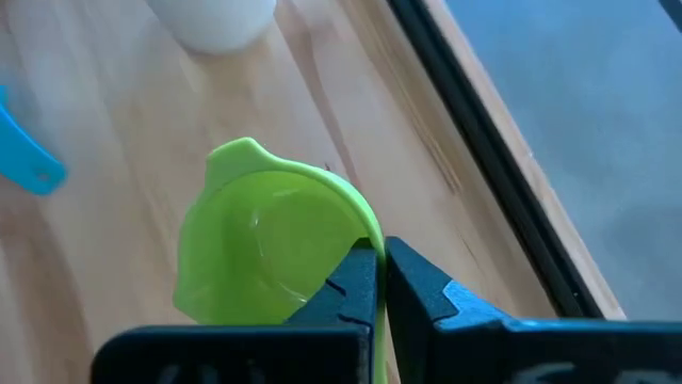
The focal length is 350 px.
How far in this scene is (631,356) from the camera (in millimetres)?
35

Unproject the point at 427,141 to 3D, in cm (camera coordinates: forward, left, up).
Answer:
(27.8, -6.5, 4.1)

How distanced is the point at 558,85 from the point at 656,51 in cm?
39.1

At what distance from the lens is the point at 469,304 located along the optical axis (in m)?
0.065

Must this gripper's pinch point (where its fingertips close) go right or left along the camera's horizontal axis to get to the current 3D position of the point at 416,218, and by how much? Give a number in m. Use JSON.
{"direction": "right", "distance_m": 0.043}

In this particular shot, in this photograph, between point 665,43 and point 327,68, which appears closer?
point 327,68

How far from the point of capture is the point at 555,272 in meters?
0.247

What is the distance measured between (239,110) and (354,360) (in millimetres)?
279

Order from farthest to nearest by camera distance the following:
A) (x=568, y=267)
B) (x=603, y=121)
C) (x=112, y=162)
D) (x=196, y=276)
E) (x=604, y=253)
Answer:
1. (x=603, y=121)
2. (x=604, y=253)
3. (x=112, y=162)
4. (x=568, y=267)
5. (x=196, y=276)

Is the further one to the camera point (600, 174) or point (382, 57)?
point (600, 174)

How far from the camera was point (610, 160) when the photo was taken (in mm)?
1149

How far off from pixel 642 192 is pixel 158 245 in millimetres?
1413

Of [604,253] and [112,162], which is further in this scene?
[604,253]

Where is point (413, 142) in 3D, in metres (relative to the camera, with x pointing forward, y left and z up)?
(0.278, -0.054, 0.040)

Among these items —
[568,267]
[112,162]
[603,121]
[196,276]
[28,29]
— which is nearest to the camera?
[196,276]

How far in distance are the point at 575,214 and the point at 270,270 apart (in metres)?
1.253

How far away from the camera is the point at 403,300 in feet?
0.254

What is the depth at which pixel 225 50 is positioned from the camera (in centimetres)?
29.0

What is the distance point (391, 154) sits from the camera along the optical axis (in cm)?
27.6

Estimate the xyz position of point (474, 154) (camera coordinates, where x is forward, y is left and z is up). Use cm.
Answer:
(27.3, -10.1, 3.0)

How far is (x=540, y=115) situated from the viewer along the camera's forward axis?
118.2 centimetres

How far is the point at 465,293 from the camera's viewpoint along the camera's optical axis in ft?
0.228

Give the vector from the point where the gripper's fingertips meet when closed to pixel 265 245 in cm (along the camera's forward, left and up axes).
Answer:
(2.2, 4.2, -0.2)

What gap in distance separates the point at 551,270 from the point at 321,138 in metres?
0.199

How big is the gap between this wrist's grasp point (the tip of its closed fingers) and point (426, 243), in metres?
0.163

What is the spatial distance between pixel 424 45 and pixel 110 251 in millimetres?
300

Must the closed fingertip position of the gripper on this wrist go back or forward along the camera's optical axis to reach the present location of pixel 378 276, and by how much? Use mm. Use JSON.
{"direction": "back", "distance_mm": 24}
